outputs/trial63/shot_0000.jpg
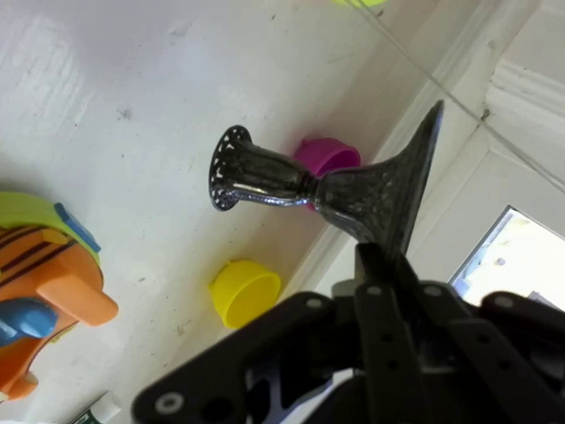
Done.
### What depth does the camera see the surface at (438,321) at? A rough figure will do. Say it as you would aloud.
one hundred eight millimetres

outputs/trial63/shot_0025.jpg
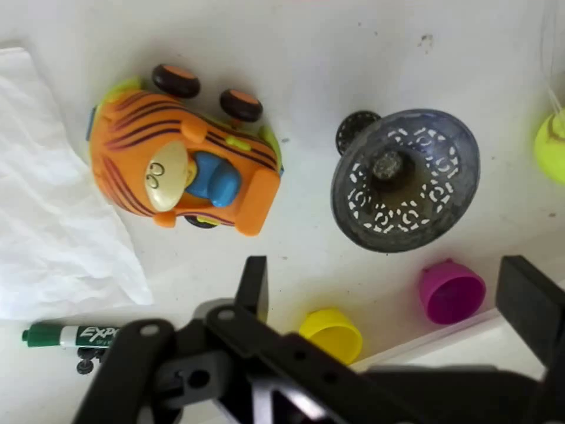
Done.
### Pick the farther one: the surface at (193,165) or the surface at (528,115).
the surface at (528,115)

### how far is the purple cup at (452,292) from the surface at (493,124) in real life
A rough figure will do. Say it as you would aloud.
one hundred sixty-one millimetres

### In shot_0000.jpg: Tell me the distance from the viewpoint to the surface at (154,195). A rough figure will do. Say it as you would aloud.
two hundred eighty-two millimetres

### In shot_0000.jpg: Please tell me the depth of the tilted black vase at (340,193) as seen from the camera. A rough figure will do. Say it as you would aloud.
one hundred seventy-eight millimetres

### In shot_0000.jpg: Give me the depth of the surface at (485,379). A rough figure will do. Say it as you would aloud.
eighty-three millimetres

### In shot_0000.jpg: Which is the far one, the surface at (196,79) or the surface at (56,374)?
the surface at (56,374)

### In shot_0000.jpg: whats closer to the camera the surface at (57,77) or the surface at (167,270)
the surface at (57,77)

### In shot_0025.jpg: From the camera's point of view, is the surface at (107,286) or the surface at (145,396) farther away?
the surface at (107,286)

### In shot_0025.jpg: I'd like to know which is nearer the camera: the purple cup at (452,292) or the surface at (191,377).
the surface at (191,377)

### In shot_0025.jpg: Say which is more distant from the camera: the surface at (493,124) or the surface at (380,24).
the surface at (493,124)

